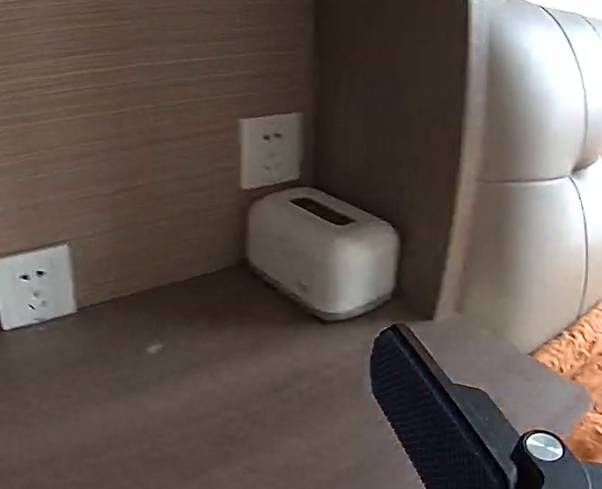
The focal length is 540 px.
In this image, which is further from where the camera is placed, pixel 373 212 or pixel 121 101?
pixel 373 212

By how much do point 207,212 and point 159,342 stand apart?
169 millimetres

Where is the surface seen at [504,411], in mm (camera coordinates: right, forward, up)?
(193, 455, -151)

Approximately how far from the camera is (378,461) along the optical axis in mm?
403

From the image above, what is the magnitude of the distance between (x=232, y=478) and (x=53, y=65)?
39.3 cm

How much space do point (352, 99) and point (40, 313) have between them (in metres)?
0.420

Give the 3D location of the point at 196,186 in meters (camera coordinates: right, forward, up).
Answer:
(-0.116, 0.597, 0.065)

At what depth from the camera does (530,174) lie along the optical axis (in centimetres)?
74.6

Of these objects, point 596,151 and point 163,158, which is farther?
point 596,151

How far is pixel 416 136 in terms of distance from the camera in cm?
54.7

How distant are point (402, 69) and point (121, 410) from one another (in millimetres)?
423

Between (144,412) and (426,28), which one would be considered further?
(426,28)

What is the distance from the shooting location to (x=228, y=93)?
22.73 inches

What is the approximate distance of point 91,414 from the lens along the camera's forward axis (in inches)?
16.39

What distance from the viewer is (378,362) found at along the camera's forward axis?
115 millimetres

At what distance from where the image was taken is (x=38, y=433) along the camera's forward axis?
1.267 feet

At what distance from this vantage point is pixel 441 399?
0.093m
